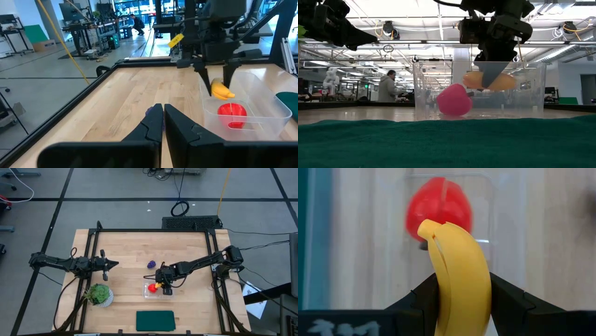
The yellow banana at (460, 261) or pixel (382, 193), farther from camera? Pixel (382, 193)
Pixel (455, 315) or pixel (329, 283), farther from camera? Pixel (329, 283)
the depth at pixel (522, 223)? 156mm
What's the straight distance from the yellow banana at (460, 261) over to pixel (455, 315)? 28mm
